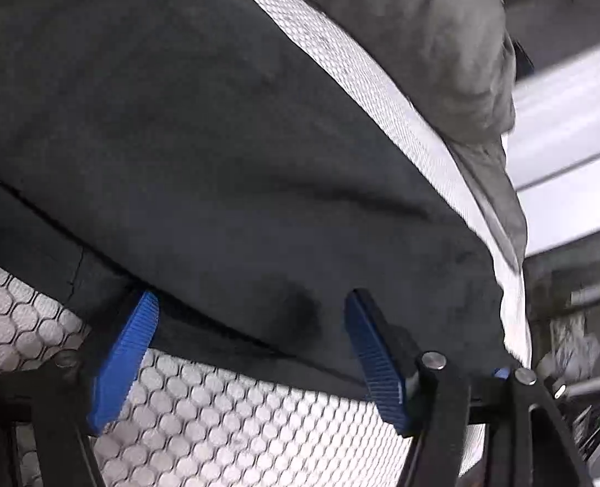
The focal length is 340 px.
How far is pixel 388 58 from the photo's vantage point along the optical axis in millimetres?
488

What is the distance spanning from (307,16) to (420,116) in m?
0.302

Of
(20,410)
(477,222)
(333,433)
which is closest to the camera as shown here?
(20,410)

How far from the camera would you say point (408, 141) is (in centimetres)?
50.1

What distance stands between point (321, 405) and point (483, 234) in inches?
25.63

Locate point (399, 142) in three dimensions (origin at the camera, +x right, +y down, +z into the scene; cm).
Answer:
(15.1, -14.5, 47.1)

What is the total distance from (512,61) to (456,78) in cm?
23.7

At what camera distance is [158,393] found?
0.136 meters

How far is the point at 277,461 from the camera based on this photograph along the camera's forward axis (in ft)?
0.593

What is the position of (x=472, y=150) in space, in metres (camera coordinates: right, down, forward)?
(0.392, -0.194, 0.665)

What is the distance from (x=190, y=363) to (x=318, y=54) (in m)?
0.372

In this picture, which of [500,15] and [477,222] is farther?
[477,222]

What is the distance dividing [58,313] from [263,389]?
0.396ft

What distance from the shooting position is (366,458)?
0.245 metres

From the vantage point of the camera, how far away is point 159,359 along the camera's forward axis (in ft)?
0.464

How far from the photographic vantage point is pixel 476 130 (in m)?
0.599

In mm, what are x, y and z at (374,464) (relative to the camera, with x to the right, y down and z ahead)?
(73, 198, 250)

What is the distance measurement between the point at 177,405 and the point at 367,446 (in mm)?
186

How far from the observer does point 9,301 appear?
9.3 centimetres

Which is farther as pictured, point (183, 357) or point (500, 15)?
point (500, 15)

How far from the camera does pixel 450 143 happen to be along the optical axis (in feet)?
2.145

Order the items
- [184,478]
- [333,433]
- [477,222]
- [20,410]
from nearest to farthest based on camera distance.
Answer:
[20,410] < [184,478] < [333,433] < [477,222]

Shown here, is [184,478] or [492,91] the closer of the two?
[184,478]
